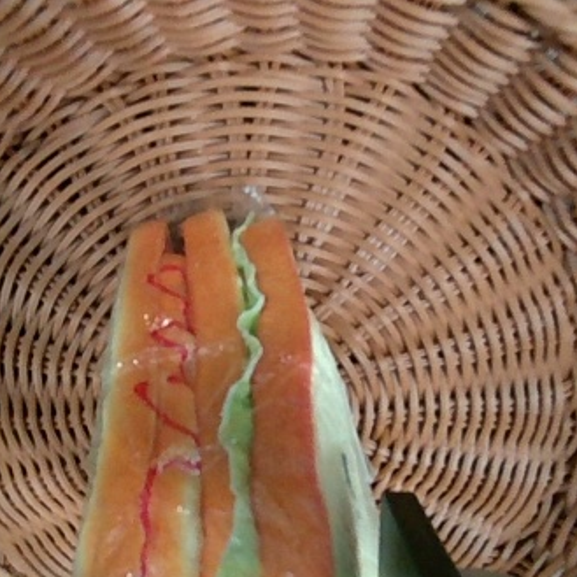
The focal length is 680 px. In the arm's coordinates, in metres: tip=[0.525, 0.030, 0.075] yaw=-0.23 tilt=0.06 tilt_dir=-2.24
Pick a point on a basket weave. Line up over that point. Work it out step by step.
Basket weave: pixel (518, 299)
Spot straight below the gripper: (191, 505)
Gap right in the image: about 0.100 m
Gap up in the image: about 0.035 m
Image right, in the arm's axes = (cos(yaw), sin(yaw)) = (cos(-0.23), sin(-0.23)) = (0.974, -0.228)
Image up, in the arm's axes = (-sin(yaw), cos(yaw)) = (0.228, 0.974)
Move = gap right * image right + gap up * image up = 0.100 * (0.974, -0.228) + 0.035 * (0.228, 0.974) = (0.105, 0.011) m
New position = tip + move = (0.525, 0.030) + (0.105, 0.011) = (0.630, 0.041) m
Length of the move = sqrt(0.105^2 + 0.011^2) = 0.106 m
Lined up before moving (within 0.02 m)? 0.106 >= 0.02, so no
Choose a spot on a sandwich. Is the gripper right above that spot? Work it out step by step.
Sandwich: pixel (211, 456)
Spot straight below the gripper: (191, 505)
Gap right in the image: about 0.007 m
Gap up in the image: about 0.026 m
Image right, in the arm's axes = (cos(yaw), sin(yaw)) = (cos(-0.23), sin(-0.23)) = (0.974, -0.228)
Image up, in the arm's axes = (-sin(yaw), cos(yaw)) = (0.228, 0.974)
Move = gap right * image right + gap up * image up = 0.007 * (0.974, -0.228) + 0.026 * (0.228, 0.974) = (0.013, 0.024) m
New position = tip + move = (0.525, 0.030) + (0.013, 0.024) = (0.538, 0.054) m
Length of the move = sqrt(0.013^2 + 0.024^2) = 0.027 m
Lined up (within 0.02 m)? 0.027 >= 0.02, so no
